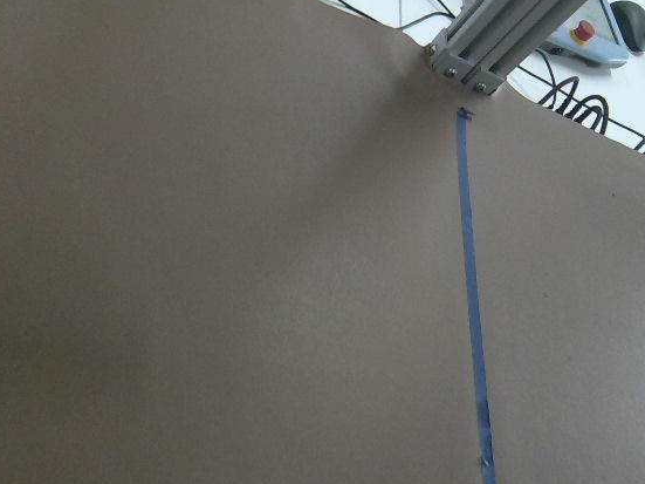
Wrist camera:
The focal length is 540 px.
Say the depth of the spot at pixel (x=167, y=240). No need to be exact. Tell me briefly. 12 inches from the camera.
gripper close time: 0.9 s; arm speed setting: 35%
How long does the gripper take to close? 0.9 s
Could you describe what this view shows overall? A mostly bare, brownish-grey flat surface fills the view, with a strip of blue tape running along its right side. At the top right, a grey metal profile is bolted down near the edge. Beyond it are black cables and a light-coloured device with a red button.
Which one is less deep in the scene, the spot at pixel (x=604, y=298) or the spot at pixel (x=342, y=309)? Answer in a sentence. That would be the spot at pixel (x=342, y=309).
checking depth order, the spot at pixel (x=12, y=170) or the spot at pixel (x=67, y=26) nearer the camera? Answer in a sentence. The spot at pixel (x=12, y=170) is closest.
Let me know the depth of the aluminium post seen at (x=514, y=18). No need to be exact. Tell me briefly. Depth: 17 inches.
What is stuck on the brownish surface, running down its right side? A strip of blue tape
